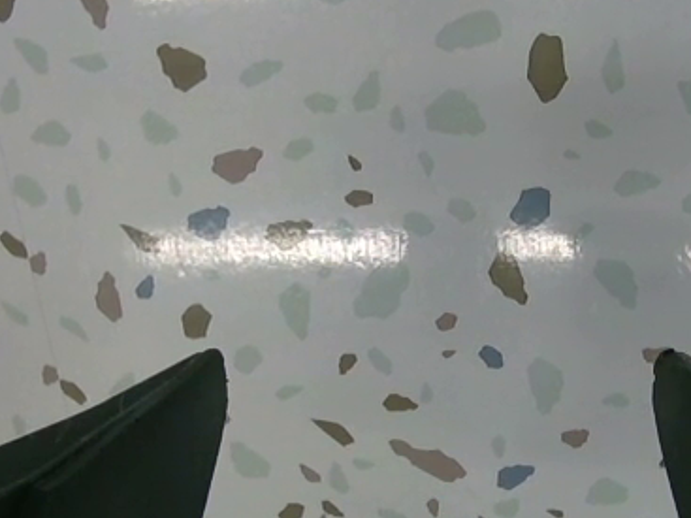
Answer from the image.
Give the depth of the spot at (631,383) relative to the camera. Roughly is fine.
247 millimeters
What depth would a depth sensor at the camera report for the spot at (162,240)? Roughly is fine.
297 millimeters
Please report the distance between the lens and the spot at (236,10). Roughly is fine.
259 millimeters
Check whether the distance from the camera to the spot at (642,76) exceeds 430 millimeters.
No
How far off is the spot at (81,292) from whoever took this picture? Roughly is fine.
318 millimeters
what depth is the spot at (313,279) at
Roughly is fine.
279 millimeters
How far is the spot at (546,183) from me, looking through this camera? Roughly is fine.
238 millimeters
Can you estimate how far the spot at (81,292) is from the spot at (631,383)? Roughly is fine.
220 millimeters
